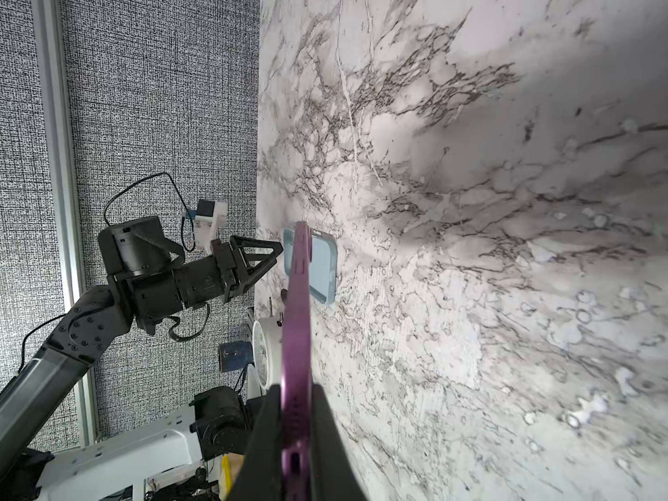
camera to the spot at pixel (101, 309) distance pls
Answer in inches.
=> 11.7 inches
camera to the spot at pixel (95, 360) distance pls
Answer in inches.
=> 12.1 inches
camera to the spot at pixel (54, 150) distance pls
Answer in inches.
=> 18.2 inches
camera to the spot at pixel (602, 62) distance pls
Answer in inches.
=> 5.2 inches
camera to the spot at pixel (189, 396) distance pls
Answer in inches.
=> 28.5 inches
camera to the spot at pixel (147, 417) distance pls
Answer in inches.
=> 26.7 inches
